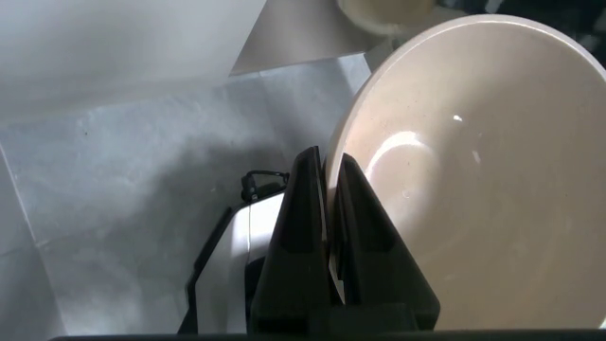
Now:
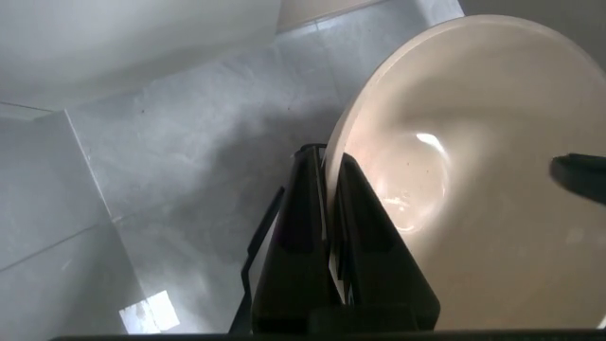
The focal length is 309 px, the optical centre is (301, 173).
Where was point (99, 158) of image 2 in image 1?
[30, 178]
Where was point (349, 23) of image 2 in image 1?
[287, 74]
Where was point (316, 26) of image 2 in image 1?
[259, 73]
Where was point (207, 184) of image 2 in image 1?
[148, 208]
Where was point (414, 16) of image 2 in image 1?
[337, 76]
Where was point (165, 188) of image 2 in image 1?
[102, 212]
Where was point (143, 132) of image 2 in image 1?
[84, 154]
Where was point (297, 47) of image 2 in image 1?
[242, 89]
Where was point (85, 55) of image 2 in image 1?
[66, 79]
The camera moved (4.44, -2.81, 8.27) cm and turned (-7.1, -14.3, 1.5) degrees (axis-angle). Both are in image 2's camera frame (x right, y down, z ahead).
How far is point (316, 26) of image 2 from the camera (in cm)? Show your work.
Same point in image 1: (259, 73)
Lens distortion: small
Without the rotation = (259, 73) rotated by (7.1, 14.3, -1.5) degrees = (333, 29)
Shift in x = 333 - 316 = 17 px
Pixels from centre = 333 - 301 = 32 px
Depth = (focal length × move right - pixels from centre × move ahead) / shift = (309 × 4.44 - 32 × 8.27) / 17 = (1371.96 - 264.64) / 17 = 1107.32 / 17 = 65.1 cm
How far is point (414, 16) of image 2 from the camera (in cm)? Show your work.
Same point in image 1: (337, 76)
Lens distortion: small
Without the rotation = (337, 76) rotated by (7.1, 14.3, -1.5) degrees = (420, 22)
Shift in x = 420 - 414 = 6 px, too small to triangulate
Estimated depth ≈ 67.4 cm
